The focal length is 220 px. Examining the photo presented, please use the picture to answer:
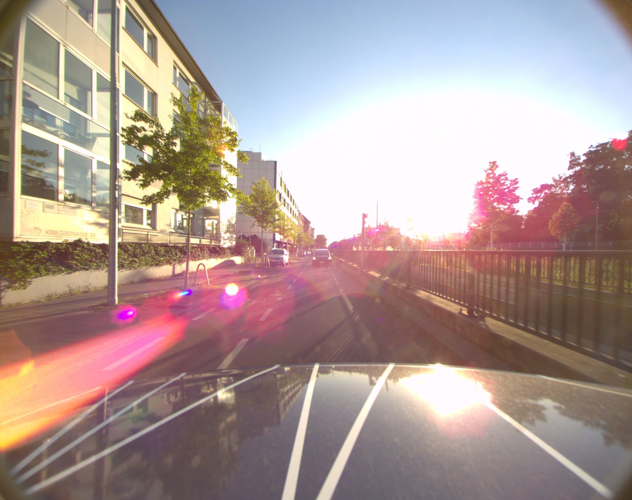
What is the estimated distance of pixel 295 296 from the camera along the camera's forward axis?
311 inches

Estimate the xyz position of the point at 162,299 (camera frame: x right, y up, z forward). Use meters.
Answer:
(-4.67, -1.41, 6.71)

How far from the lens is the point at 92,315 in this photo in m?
5.10

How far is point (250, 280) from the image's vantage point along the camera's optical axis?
1196 cm

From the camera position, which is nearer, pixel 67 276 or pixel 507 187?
pixel 67 276

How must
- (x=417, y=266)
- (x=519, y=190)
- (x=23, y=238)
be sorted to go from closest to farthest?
(x=417, y=266) → (x=23, y=238) → (x=519, y=190)

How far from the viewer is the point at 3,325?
4.36 metres

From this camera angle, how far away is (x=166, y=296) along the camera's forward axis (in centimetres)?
712

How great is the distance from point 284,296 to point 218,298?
2210 mm

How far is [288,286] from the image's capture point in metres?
10.2

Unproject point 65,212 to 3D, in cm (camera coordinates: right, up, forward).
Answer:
(-773, 123, 682)

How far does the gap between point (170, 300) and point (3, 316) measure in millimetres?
3107

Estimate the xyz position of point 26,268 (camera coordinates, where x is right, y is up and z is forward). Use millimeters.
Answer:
(-7538, -412, 5760)

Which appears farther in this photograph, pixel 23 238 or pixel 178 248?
pixel 178 248

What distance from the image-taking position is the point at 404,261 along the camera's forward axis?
605 cm

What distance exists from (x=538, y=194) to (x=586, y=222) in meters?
11.2

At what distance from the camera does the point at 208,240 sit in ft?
59.5

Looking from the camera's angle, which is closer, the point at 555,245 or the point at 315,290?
the point at 315,290

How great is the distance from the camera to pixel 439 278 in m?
4.31

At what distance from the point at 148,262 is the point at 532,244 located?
66763 mm

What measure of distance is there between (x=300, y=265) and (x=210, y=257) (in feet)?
32.4

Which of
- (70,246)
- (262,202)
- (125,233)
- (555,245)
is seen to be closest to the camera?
(70,246)

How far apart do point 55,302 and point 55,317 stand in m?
1.72
